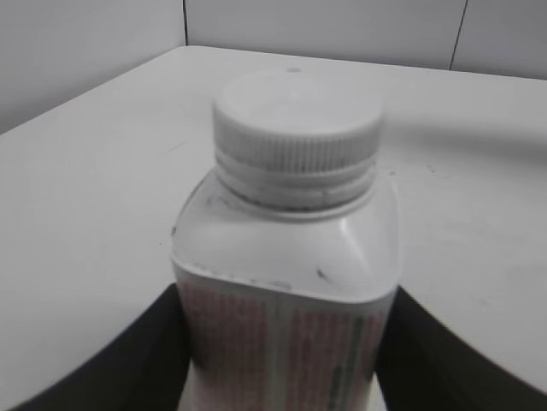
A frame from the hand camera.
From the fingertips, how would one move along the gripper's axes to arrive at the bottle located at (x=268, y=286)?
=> Left by 0.4 centimeters, up by 2.6 centimeters, back by 2.5 centimeters.
